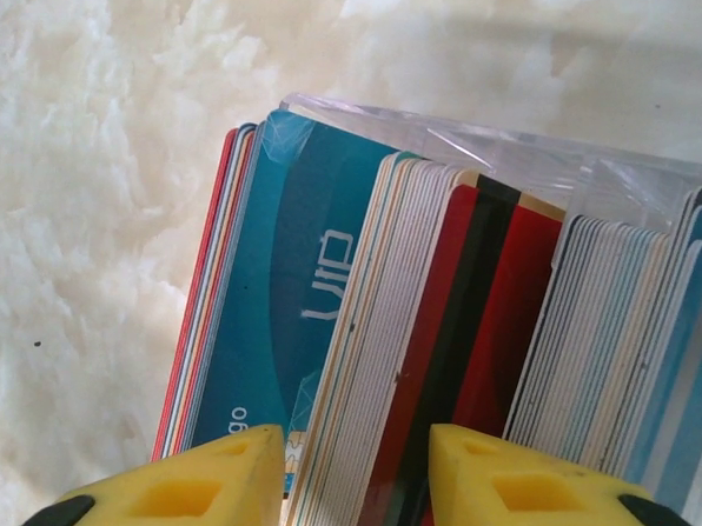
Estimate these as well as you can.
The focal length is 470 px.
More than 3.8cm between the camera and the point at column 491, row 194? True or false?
true
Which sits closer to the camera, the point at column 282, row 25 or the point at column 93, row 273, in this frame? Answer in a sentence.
Comparing the point at column 282, row 25 with the point at column 93, row 273, the nearer to the camera is the point at column 282, row 25.
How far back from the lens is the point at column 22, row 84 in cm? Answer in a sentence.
The scene depth at the point at column 22, row 84 is 30cm.
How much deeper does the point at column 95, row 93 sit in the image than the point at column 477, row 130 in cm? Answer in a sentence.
With the point at column 477, row 130 set to zero depth, the point at column 95, row 93 sits at 11cm.
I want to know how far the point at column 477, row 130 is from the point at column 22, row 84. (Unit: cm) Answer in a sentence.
The real-world distance between the point at column 477, row 130 and the point at column 22, row 84 is approximately 30cm.
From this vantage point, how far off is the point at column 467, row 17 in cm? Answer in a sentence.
The distance from the camera to the point at column 467, row 17 is 15cm.
